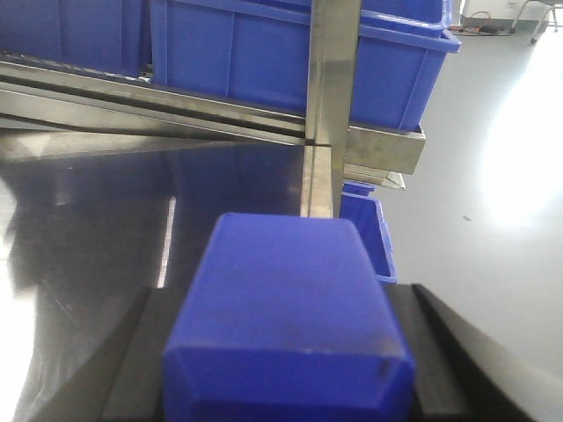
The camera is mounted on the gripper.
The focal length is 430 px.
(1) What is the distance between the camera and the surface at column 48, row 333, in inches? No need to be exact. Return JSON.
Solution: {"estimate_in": 14}
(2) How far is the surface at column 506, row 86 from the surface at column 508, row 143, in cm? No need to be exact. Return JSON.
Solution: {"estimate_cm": 98}
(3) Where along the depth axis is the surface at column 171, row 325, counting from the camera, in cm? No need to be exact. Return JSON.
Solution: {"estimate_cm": 9}
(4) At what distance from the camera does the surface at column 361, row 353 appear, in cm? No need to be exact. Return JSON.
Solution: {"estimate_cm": 7}
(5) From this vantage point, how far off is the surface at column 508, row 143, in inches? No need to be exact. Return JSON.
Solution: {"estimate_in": 93}
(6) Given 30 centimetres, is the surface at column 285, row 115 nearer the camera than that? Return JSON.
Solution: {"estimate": false}
